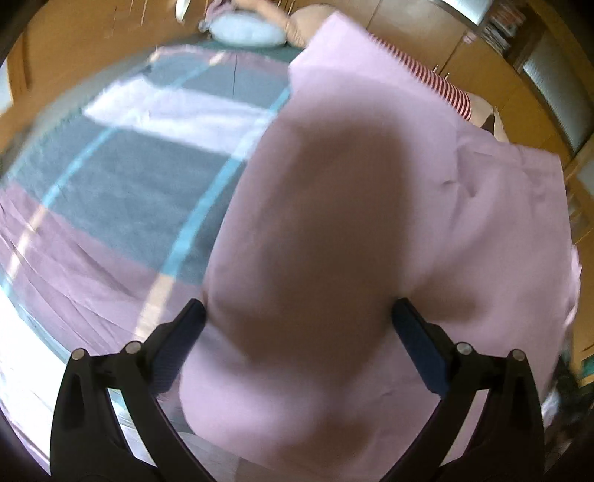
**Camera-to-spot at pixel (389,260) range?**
120 millimetres

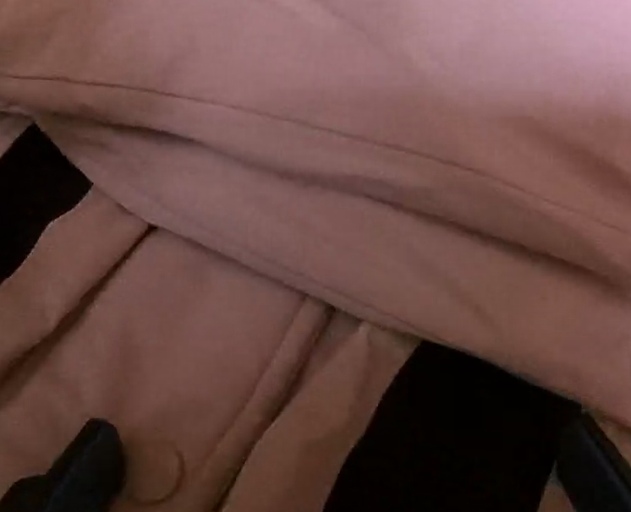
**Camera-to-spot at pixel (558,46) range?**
119 millimetres

